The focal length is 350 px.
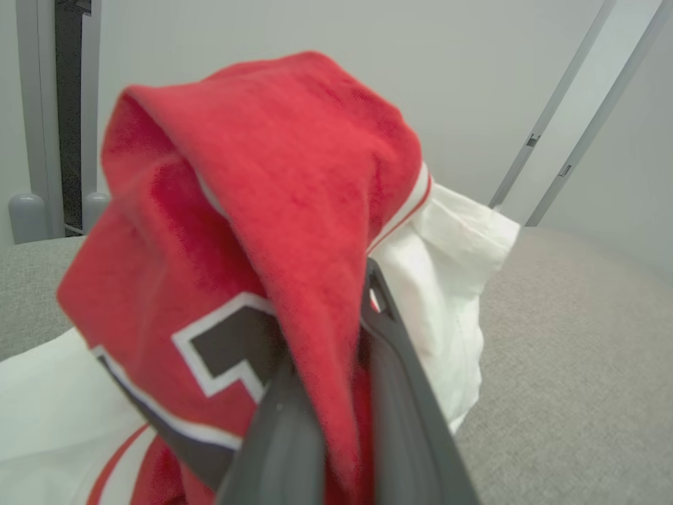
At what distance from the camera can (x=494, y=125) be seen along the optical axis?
2.962 ft

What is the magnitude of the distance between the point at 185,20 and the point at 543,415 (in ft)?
1.809

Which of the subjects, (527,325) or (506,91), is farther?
(506,91)

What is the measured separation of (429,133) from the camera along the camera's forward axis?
78.3 centimetres

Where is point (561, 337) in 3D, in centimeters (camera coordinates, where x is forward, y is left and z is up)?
(29.5, -20.1, -7.6)

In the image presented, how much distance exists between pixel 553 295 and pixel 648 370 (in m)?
0.106

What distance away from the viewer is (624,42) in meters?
0.807

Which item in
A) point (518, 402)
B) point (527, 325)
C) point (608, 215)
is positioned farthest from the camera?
point (608, 215)

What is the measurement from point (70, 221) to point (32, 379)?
1.375 ft

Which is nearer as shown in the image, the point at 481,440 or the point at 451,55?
the point at 481,440

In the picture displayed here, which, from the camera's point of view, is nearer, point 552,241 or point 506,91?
point 552,241

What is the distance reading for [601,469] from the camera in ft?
0.605

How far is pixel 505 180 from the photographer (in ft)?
3.600

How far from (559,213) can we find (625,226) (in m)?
0.192

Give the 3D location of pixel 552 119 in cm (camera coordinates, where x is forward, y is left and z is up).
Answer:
(99.6, -65.7, 40.5)

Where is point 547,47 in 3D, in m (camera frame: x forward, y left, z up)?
(0.829, -0.540, 0.526)

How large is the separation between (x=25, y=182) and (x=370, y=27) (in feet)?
1.790

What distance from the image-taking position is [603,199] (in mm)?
867

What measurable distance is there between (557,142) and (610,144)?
6.22 inches

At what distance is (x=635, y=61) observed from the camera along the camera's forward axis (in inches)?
31.10

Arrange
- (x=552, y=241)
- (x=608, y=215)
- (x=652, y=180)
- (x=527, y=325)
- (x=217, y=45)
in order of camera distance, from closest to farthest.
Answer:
(x=527, y=325), (x=217, y=45), (x=552, y=241), (x=652, y=180), (x=608, y=215)

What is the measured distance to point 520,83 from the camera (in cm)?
86.0

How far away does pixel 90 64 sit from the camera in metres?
0.401
